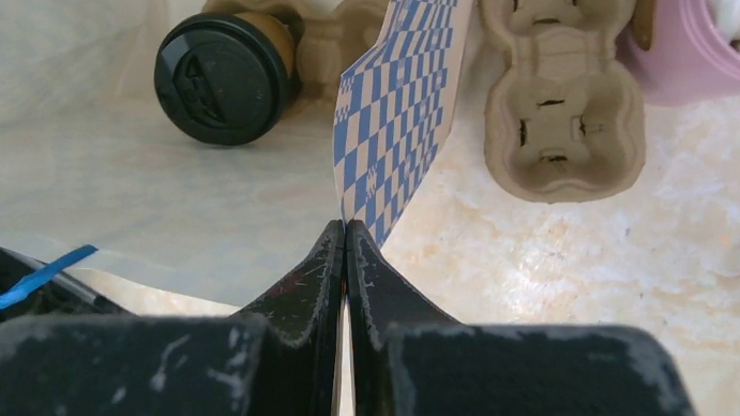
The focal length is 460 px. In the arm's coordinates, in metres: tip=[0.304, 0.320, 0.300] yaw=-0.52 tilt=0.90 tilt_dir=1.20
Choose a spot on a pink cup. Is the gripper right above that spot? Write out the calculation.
Pink cup: pixel (691, 70)
Going straight down, the gripper lands at: (406, 190)
Gap right in the image: about 0.182 m
Gap up in the image: about 0.080 m
Image right, in the arm's axes = (cos(yaw), sin(yaw)) = (cos(-0.52), sin(-0.52)) = (0.868, -0.497)
Image up, in the arm's axes = (-sin(yaw), cos(yaw)) = (0.497, 0.868)
Move = gap right * image right + gap up * image up = 0.182 * (0.868, -0.497) + 0.080 * (0.497, 0.868) = (0.198, -0.021) m
Goal = tip + move = (0.304, 0.320) + (0.198, -0.021) = (0.502, 0.299) m
Length of the move = sqrt(0.198^2 + (-0.021)^2) = 0.199 m
Lined up (within 0.02 m)? 0.199 >= 0.02, so no
